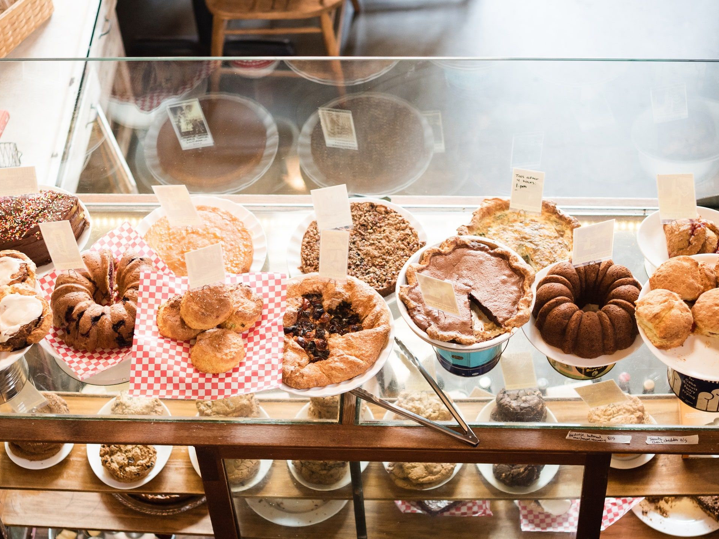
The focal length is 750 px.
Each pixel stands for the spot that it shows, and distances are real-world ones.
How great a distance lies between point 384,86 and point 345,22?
3702 mm

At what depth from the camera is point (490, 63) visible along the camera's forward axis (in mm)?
3130

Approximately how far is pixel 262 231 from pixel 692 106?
5.60ft

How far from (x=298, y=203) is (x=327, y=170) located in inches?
13.8

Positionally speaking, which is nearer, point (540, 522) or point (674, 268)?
point (674, 268)

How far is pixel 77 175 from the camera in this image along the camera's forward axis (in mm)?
3355

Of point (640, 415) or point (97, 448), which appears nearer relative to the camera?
point (640, 415)

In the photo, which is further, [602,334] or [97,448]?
[97,448]

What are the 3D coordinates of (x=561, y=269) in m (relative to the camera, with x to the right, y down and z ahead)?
(0.64, 0.00, 2.37)

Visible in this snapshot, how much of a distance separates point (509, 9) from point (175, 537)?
204 inches

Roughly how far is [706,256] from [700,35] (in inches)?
184

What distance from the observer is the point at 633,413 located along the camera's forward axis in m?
2.34

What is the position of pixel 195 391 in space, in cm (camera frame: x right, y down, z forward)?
(-48, 36, 224)

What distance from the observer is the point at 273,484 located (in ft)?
9.21

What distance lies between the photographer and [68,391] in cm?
252

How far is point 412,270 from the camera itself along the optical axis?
8.01 feet

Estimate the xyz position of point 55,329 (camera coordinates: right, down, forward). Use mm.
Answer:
(-962, 189, 2416)

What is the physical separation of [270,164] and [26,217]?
1034mm

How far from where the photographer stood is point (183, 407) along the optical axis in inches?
97.3

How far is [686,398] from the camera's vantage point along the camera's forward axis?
2363 millimetres

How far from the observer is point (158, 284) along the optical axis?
2423 mm
